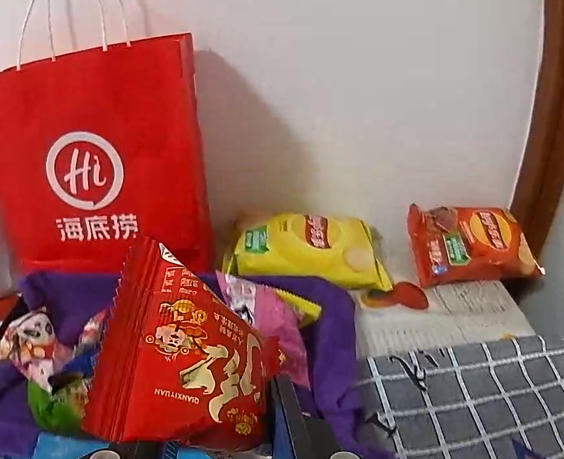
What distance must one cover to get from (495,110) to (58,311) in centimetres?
61.1

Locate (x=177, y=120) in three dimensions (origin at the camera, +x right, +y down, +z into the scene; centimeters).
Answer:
(-9.1, -10.0, 34.4)

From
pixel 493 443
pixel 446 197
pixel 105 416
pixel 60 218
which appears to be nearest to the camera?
pixel 105 416

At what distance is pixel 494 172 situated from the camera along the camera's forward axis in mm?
532

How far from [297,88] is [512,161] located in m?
0.336

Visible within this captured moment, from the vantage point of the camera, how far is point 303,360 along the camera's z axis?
1.079 ft

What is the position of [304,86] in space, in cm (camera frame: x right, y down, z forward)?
(3.0, -16.9, 45.6)

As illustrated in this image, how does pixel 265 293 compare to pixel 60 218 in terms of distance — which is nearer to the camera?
pixel 265 293

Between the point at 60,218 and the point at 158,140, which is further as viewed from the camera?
the point at 60,218

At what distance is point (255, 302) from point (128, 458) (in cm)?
25.8

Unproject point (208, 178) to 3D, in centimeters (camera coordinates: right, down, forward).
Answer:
(-9.1, -6.5, 49.8)

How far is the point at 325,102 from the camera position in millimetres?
468

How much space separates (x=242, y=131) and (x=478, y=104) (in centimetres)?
31.7

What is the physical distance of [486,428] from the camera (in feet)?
0.946

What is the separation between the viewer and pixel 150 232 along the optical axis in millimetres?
399

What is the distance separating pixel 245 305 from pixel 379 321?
0.164 m

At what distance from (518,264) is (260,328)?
377 mm

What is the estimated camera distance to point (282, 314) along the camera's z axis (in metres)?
0.327

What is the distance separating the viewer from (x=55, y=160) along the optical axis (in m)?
0.352

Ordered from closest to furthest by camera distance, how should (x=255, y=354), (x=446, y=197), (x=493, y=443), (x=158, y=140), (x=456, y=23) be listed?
1. (x=255, y=354)
2. (x=493, y=443)
3. (x=158, y=140)
4. (x=456, y=23)
5. (x=446, y=197)

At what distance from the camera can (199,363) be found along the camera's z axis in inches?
3.43

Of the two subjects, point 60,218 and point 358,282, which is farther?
point 358,282

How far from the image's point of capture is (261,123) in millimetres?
473
